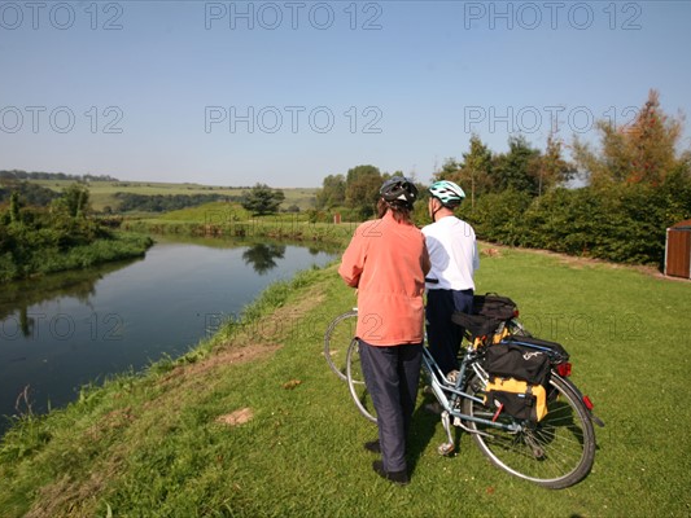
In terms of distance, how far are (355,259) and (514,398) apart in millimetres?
1386

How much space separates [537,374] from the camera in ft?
8.86

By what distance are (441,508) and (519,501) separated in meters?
0.51

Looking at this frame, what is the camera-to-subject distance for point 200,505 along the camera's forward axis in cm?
269

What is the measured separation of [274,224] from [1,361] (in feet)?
115

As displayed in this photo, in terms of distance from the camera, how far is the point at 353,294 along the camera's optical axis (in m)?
9.16

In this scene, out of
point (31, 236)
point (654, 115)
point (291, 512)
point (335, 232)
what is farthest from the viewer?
point (335, 232)

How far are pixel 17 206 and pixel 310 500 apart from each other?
24.2m

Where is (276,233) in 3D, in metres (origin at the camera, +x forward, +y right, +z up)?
(39.36, -6.62, 2.42)

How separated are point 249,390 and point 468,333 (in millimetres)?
2444

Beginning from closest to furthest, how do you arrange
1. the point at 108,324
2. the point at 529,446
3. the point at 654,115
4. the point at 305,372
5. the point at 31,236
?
the point at 529,446 < the point at 305,372 < the point at 108,324 < the point at 31,236 < the point at 654,115

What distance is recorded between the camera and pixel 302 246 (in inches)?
1236

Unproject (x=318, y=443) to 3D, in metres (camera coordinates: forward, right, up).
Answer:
(3.36, -0.22, -1.51)

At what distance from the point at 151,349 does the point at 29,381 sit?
2.10m

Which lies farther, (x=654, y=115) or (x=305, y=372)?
(x=654, y=115)

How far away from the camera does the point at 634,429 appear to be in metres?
3.46

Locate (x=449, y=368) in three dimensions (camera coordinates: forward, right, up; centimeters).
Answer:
(357, 88, -94)

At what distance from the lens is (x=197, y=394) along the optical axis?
4.57 m

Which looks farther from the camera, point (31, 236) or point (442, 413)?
point (31, 236)

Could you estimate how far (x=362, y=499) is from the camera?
2.72m

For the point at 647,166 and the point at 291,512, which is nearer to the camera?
the point at 291,512

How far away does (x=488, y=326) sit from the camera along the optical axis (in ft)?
10.0

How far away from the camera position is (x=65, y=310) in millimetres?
12662
